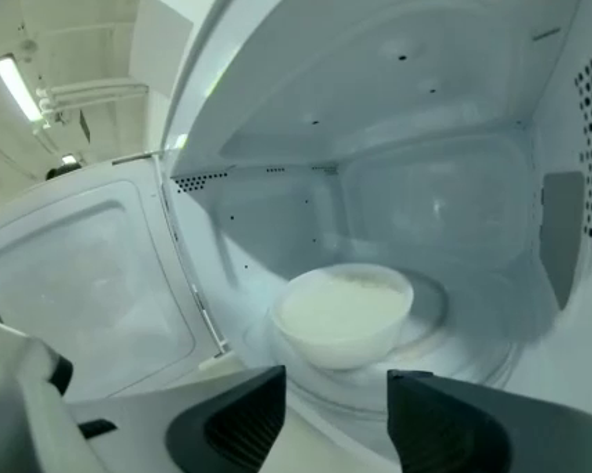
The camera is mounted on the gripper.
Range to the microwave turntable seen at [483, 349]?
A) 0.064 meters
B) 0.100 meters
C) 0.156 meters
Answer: B
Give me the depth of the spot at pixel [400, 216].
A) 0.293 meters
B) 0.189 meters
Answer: A
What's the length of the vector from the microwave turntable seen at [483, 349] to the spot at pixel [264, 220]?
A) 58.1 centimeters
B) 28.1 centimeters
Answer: B
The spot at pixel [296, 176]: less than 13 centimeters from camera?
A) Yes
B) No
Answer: B
